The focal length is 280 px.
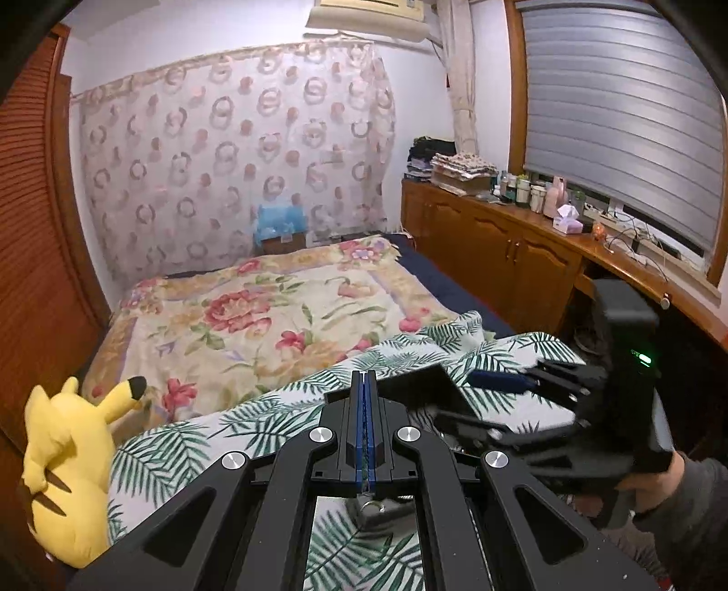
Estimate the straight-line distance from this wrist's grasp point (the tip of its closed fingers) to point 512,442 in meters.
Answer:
0.097

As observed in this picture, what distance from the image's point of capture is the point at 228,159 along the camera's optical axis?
149.7 centimetres

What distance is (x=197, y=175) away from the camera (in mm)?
1452

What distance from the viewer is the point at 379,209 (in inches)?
81.80

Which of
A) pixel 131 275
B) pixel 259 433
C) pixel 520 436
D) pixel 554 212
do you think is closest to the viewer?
pixel 520 436

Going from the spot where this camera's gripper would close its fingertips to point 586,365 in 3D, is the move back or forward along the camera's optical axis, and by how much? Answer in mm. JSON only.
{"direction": "forward", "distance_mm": 48}

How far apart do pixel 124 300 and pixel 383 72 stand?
7.172 ft

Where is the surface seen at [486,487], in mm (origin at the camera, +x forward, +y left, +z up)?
(59, -33, -48)

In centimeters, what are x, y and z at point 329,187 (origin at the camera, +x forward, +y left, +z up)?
(187.4, 24.8, 87.7)

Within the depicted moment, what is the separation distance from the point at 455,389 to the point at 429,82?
2368mm

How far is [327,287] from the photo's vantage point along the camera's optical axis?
1.093m

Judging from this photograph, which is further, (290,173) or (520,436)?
(290,173)

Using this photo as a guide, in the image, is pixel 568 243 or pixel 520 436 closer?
pixel 520 436

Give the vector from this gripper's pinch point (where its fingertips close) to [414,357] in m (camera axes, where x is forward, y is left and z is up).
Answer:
(0.473, -0.113, -0.071)

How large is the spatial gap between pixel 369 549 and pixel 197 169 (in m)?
2.011

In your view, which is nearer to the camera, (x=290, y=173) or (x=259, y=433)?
(x=259, y=433)

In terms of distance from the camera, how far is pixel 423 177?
1892 millimetres

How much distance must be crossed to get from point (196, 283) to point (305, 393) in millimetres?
1022

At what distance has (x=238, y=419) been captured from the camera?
0.292 m

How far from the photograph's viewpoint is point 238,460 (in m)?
0.065

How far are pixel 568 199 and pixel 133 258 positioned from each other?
2.793m

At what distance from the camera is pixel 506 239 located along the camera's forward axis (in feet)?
4.312

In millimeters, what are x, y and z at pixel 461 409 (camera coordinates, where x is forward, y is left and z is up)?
(256, -97, -100)

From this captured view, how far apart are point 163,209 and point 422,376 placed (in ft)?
6.490

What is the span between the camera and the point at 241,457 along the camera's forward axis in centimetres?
6.6

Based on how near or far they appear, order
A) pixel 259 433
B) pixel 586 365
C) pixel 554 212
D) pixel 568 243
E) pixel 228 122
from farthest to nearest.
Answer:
pixel 228 122 → pixel 554 212 → pixel 568 243 → pixel 259 433 → pixel 586 365

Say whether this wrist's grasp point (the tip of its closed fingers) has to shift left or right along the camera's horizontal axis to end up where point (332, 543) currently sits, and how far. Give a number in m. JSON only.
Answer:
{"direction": "left", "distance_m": 0.027}
